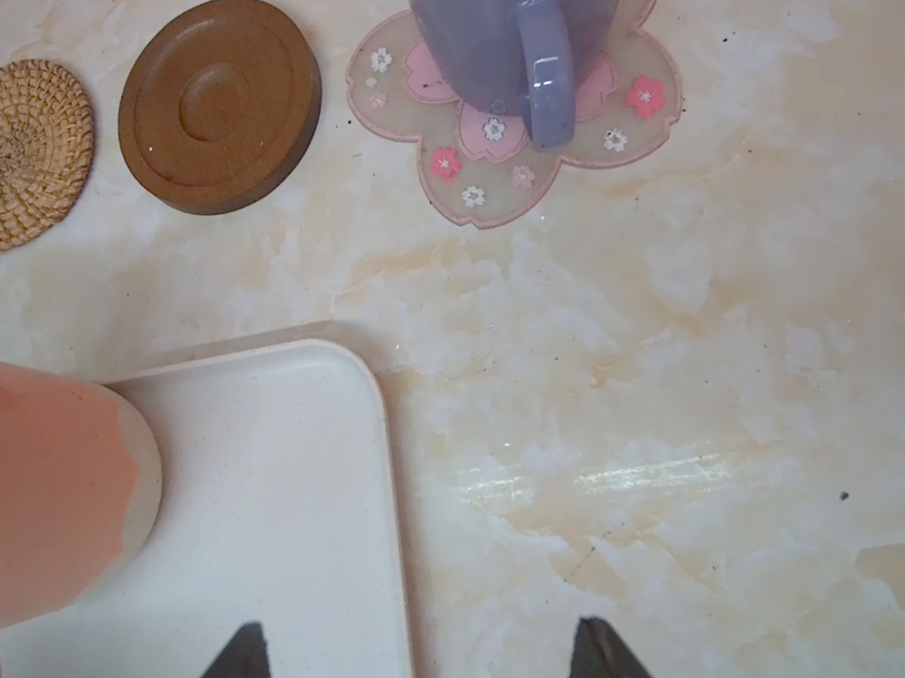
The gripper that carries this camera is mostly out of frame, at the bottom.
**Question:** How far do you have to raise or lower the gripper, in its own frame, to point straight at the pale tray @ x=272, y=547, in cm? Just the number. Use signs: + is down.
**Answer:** 9.6

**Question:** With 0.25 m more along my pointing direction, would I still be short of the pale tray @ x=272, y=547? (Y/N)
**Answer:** N

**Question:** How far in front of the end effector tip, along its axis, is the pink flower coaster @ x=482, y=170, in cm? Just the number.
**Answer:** 20.3

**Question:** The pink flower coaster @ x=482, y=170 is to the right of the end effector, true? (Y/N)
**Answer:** Y

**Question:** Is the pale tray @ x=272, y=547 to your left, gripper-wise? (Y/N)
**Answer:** Y

